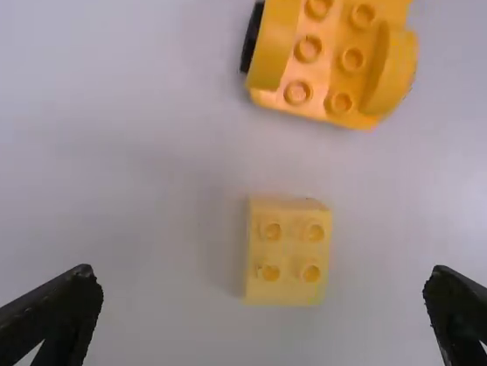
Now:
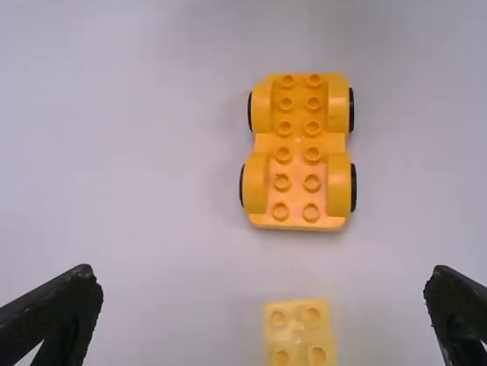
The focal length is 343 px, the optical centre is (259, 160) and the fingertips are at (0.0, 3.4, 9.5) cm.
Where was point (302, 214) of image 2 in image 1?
[327, 102]
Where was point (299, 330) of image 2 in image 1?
[295, 245]
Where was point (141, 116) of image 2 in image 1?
out of view
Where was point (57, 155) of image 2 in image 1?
out of view
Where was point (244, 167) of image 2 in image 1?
[261, 11]
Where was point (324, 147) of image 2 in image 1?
[383, 9]
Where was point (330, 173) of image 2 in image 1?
[387, 58]
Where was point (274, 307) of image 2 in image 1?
[271, 218]
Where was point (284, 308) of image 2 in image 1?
[282, 219]
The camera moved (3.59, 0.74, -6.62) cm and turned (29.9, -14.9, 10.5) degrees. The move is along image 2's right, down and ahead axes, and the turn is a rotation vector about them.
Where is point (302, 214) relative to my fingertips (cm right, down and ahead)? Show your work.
Match in image 1: (327, 102)
Lens distortion: small
With the camera's turn undone = (327, 102) rotated by (-29.9, 14.9, -10.5) degrees = (438, 267)
Disparity in x = 438 - 302 = 136 px
Pixels from centre = 438 - 259 = 179 px
Depth = (focal length * move right - pixels from centre * move ahead) / disparity = (343 * 3.59 - 179 * (-6.62)) / 136 = (1231.37 - (-1184.98)) / 136 = 2416.35 / 136 = 17.8 cm
Right of the camera = (x - centre x) * depth / focal length = (302 - 259) * 17.8 / 343 = 2.2 cm
Down from the camera = (y - centre y) * depth / focal length = (214 - 160) * 17.8 / 343 = 2.8 cm
Offset = (right, down, depth) - fingertips = (2.2, 2.8, 17.8) - (0.0, 3.4, 9.5) = (2.2, -0.6, 8.3) cm
Between the fingers? no
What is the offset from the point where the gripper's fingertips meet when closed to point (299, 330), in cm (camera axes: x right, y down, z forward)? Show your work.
Match in image 1: (295, 245)
Lens distortion: small
With the camera's turn undone = (295, 245) rotated by (-29.9, 14.9, -10.5) degrees = (467, 486)
Disparity in x = 467 - 299 = 168 px
Pixels from centre = 467 - 259 = 208 px
Depth = (focal length * move right - pixels from centre * move ahead) / disparity = (343 * 3.59 - 208 * (-6.62)) / 168 = (1231.37 - (-1376.96)) / 168 = 2608.33 / 168 = 15.5 cm
Right of the camera = (x - centre x) * depth / focal length = (299 - 259) * 15.5 / 343 = 1.8 cm
Down from the camera = (y - centre y) * depth / focal length = (330 - 160) * 15.5 / 343 = 7.7 cm
Offset = (right, down, depth) - fingertips = (1.8, 7.7, 15.5) - (0.0, 3.4, 9.5) = (1.8, 4.3, 6.0) cm
Between the fingers? no
